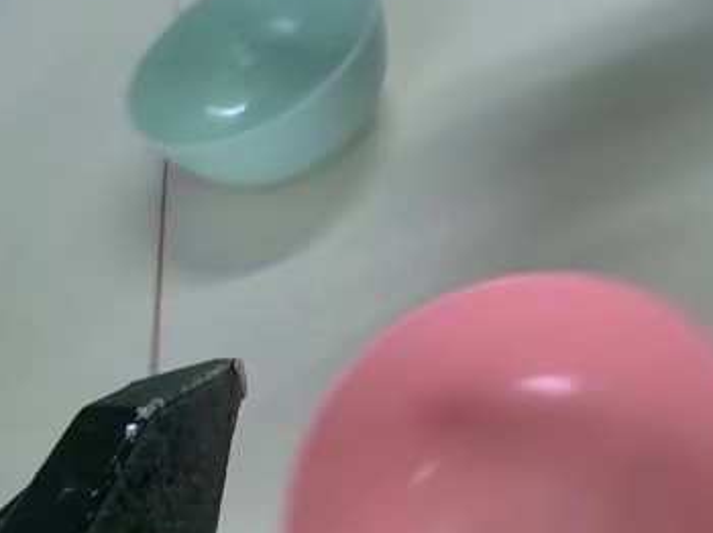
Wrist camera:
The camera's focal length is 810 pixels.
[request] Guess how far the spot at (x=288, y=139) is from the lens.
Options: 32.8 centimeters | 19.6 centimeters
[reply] 32.8 centimeters
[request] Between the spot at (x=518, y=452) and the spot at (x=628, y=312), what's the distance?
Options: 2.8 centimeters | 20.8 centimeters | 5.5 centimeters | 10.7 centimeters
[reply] 5.5 centimeters
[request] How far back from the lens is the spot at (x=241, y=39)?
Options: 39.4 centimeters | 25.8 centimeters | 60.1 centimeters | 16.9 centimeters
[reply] 39.4 centimeters
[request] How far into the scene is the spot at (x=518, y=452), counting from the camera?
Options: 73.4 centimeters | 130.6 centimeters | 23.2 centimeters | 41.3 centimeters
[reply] 23.2 centimeters
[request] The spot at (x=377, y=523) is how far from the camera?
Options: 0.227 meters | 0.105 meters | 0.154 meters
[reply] 0.227 meters
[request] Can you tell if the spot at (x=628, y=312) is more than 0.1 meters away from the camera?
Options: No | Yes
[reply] Yes
